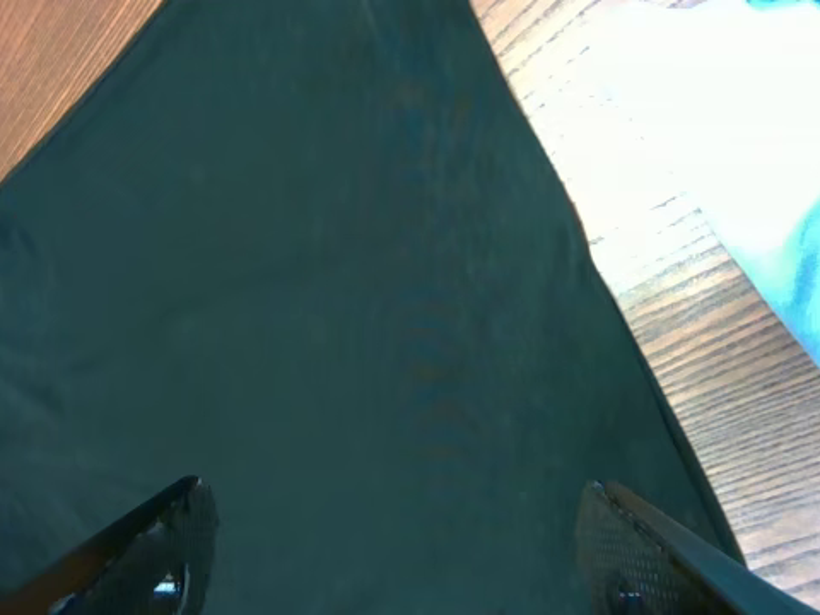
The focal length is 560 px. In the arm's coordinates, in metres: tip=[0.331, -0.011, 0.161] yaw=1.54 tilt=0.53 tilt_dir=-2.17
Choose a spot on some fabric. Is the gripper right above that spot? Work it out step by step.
Fabric: pixel (265, 296)
Going straight down, the gripper lands at: (567, 331)
Gap right in the image ≈ -0.172 m
Gap up in the image ≈ 0.004 m
Image right, in the arm's axes = (cos(yaw), sin(yaw)) = (cos(1.54), sin(1.54)) = (0.031, 1.000)
Image up, in the arm's axes = (-sin(yaw), cos(yaw)) = (-1.000, 0.031)
Move = gap right × image right + gap up × image up = -0.172 × (0.031, 1.000) + 0.004 × (-1.000, 0.031) = (-0.009, -0.172) m
New position = tip + move = (0.331, -0.011) + (-0.009, -0.172) = (0.322, -0.183) m
Distance to move = √((-0.009)² + (-0.172)²) = 0.172 m
Lined up (within 0.02 m)? 0.172 ≥ 0.02, so no
